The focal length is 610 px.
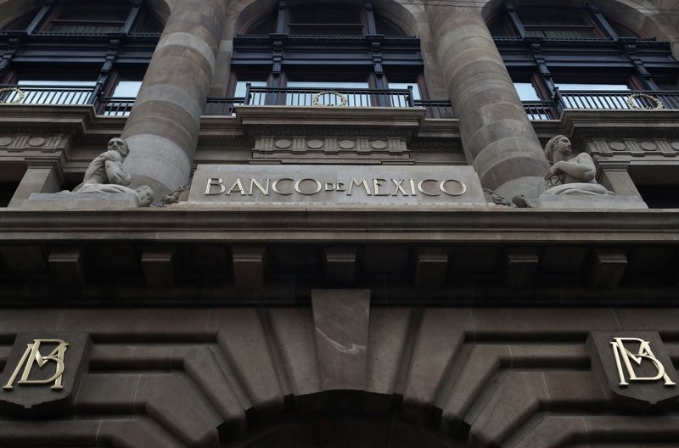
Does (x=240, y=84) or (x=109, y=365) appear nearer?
(x=109, y=365)

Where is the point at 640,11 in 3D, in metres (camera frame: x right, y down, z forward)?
(10.99, -7.76, 22.20)

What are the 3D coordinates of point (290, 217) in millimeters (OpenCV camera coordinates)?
(-715, -93, 8906)

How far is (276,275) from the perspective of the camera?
923 cm

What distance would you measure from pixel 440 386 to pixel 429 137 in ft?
27.5

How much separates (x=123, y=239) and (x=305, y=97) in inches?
385

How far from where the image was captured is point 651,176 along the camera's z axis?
50.0 ft

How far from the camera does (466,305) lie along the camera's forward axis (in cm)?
920

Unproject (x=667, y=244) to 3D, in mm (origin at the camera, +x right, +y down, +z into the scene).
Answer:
(4817, 305, 8930)

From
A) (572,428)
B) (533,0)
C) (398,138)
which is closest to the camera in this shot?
(572,428)

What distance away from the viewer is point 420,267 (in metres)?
8.96

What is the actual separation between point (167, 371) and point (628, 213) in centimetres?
703

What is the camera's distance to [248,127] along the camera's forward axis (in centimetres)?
1518

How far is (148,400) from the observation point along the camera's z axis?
316 inches

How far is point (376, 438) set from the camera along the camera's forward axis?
343 inches

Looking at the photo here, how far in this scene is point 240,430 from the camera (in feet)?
26.5

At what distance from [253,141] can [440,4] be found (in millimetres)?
8325

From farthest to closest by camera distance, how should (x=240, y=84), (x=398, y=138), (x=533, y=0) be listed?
(x=533, y=0)
(x=240, y=84)
(x=398, y=138)

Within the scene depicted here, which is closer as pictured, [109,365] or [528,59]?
[109,365]

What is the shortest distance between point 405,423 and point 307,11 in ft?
59.1

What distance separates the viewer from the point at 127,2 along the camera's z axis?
22.5 meters

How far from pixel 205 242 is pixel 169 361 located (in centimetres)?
175
